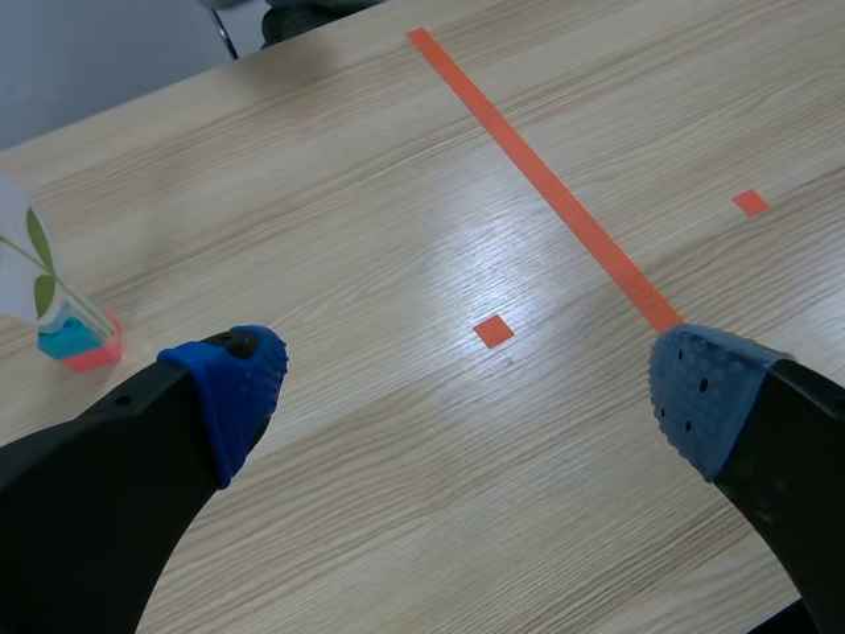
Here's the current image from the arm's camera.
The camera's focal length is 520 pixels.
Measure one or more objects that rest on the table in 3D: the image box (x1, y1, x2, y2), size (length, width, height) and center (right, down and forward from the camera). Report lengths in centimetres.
1. pink block: [61, 313, 123, 372], [4.4, 2.2, 1.7], [-22.3, 2.3, 36.2] cm

